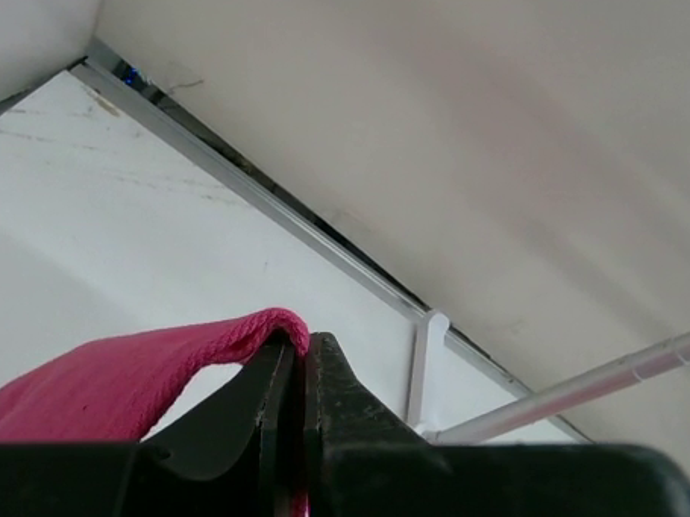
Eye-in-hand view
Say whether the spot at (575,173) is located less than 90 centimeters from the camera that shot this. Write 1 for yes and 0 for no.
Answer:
1
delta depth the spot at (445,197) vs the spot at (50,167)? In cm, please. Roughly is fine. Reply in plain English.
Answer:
Estimated 13 centimeters.
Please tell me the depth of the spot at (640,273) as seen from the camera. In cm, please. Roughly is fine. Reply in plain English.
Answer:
Depth: 68 centimeters.
